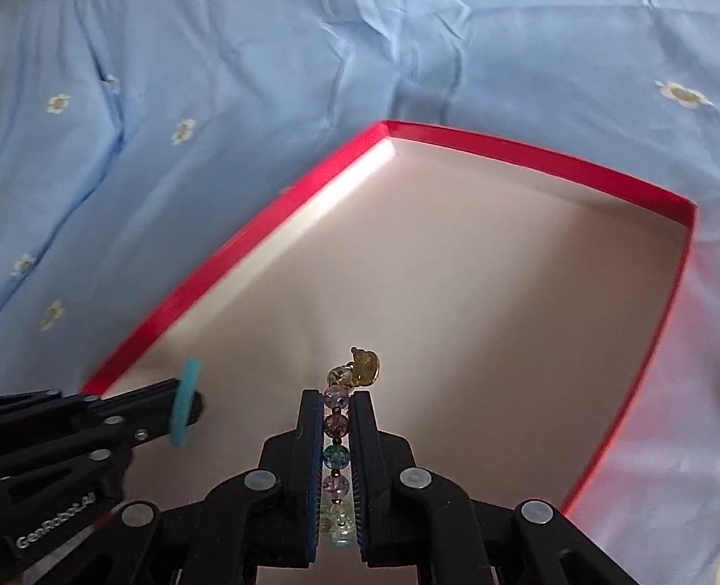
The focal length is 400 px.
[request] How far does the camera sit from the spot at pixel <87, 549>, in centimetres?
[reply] 4.8 centimetres.
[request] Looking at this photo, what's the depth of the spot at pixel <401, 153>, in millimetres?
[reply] 269 millimetres.
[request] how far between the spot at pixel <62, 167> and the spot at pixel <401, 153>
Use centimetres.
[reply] 62.4 centimetres.
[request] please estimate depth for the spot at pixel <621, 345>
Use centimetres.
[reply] 13.5 centimetres.
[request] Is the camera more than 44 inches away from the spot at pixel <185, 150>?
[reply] No.
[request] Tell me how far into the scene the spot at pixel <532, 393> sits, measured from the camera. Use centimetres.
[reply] 14.0 centimetres.
